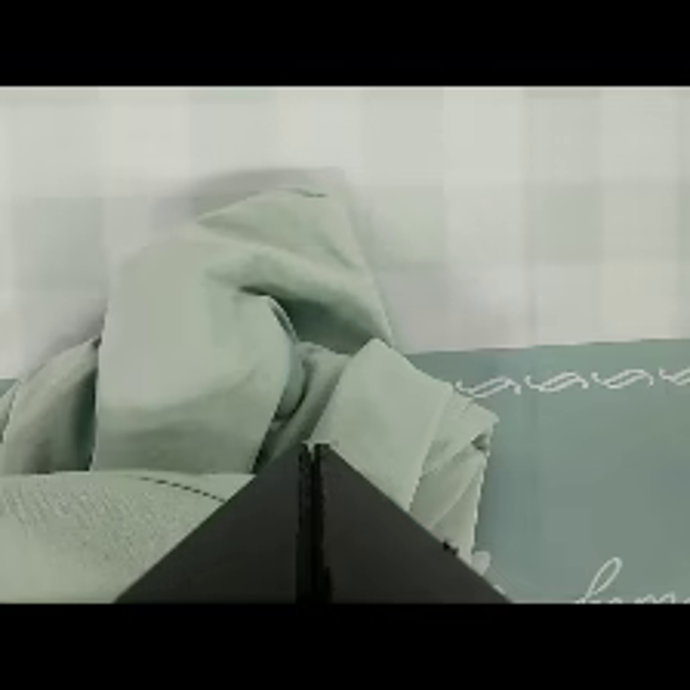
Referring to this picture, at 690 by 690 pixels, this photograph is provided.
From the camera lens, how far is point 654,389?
364 mm

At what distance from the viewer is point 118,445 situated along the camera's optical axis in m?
0.298

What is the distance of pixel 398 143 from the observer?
0.337 metres

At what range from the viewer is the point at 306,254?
320mm

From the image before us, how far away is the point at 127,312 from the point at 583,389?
217mm

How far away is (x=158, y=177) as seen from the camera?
325 millimetres

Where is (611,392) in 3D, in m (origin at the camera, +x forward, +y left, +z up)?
(0.361, -0.141, -0.017)

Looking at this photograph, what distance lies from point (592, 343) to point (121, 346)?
0.220 meters

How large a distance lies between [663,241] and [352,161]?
15.7cm

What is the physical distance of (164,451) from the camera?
303 mm

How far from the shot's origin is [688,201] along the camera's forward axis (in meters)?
0.358

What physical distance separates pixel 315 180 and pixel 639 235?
159mm

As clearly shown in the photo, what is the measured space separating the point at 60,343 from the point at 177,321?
6.5cm

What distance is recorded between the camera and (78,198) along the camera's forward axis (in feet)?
1.056

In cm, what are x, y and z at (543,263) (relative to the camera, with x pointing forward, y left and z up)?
(35.1, -10.5, 4.5)

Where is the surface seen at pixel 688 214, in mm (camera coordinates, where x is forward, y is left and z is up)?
(359, -178, 69)

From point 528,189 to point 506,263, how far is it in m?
0.036

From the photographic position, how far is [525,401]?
35.5 cm
